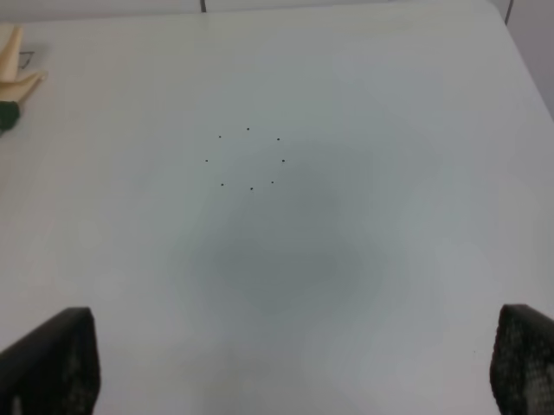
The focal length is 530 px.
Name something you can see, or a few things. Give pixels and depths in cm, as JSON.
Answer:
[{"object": "bag", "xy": [16, 65], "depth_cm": 61.4}]

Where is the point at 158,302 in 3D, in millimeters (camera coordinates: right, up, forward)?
(-94, -74, 416)

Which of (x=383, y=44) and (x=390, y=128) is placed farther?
(x=383, y=44)

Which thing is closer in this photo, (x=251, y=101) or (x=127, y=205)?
(x=127, y=205)

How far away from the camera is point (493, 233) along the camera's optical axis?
17.83 inches

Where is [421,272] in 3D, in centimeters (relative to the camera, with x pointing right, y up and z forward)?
(11.6, -5.2, 42.8)

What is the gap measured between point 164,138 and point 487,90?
353mm

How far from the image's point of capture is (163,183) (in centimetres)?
50.0

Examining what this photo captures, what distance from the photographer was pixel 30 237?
0.462 meters

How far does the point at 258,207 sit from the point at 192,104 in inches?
6.61

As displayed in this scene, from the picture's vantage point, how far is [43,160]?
0.525 meters

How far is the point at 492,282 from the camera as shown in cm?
42.1

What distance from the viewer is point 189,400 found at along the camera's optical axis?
365 millimetres

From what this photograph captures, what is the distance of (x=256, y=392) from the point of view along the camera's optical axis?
36.8 cm

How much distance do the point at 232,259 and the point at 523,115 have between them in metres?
0.343

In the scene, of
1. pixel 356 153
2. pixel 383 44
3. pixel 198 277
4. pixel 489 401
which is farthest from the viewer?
pixel 383 44

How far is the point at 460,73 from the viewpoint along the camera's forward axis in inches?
23.77

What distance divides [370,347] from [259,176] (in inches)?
7.74
